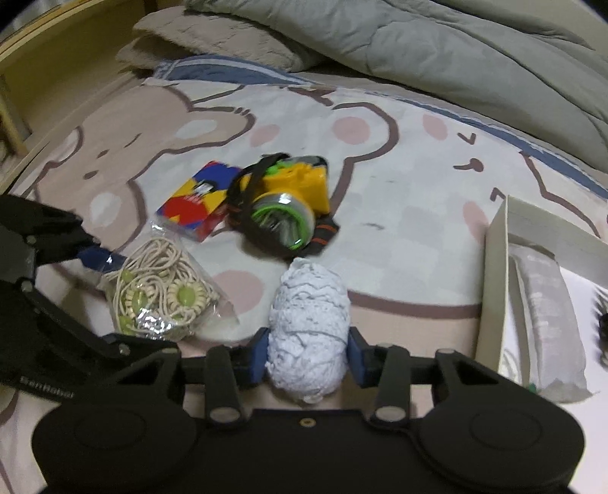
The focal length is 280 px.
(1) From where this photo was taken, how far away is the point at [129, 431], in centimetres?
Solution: 4.2 centimetres
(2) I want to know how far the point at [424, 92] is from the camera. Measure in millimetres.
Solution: 425 millimetres
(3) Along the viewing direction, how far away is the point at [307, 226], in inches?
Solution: 7.8 inches
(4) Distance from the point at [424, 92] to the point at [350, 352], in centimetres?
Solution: 51.0 centimetres
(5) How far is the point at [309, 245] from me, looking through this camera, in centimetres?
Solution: 21.1 centimetres
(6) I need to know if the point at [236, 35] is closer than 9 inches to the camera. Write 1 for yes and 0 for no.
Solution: 0
